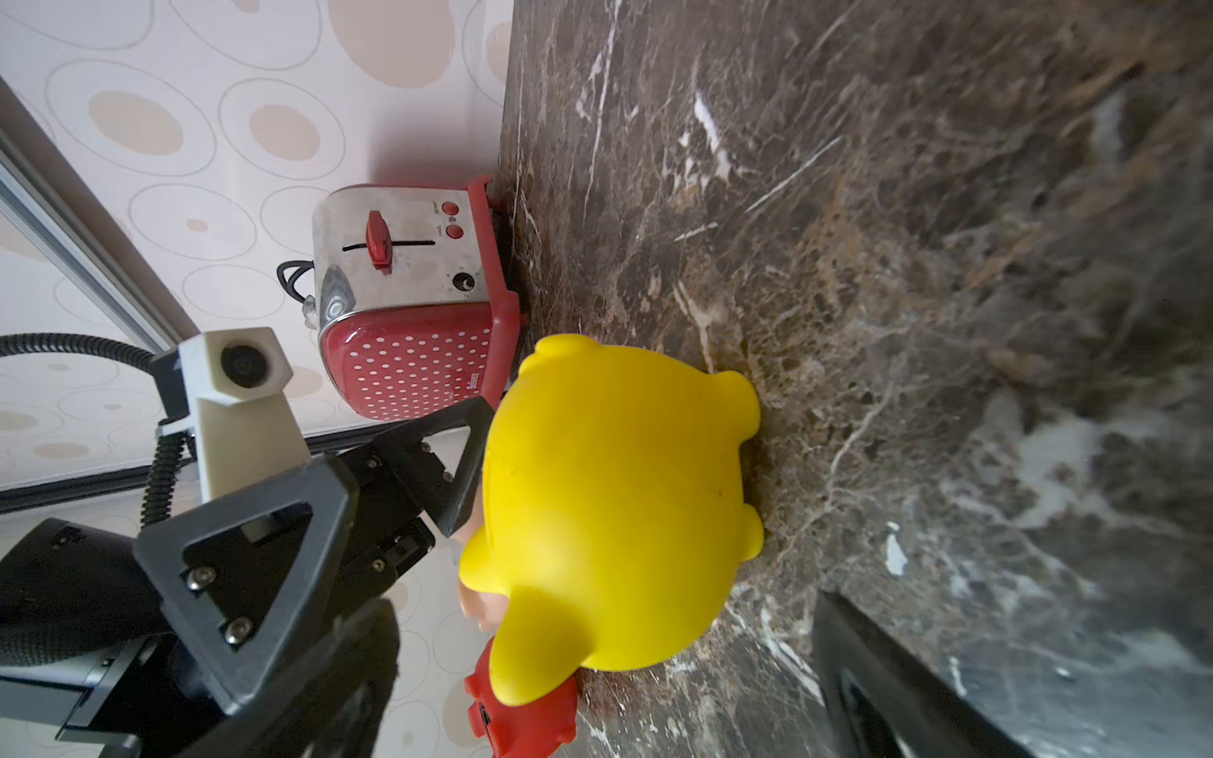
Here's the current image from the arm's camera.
Operator: The yellow piggy bank is where the red polka-dot toaster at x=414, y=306 has to end up. Which way does it move, left or right?
(A) left
(B) right
Robot: (B)
Operator: which direction in depth does the red polka-dot toaster travel to get to the yellow piggy bank: farther from the camera or closer to it?
(A) closer
(B) farther
Robot: (A)
Operator: Is the yellow piggy bank narrower than 38 mm or not?
(A) Yes
(B) No
Robot: (B)
Operator: In the image, is the yellow piggy bank up or down from the red polka-dot toaster?
(A) up
(B) down
Robot: (B)
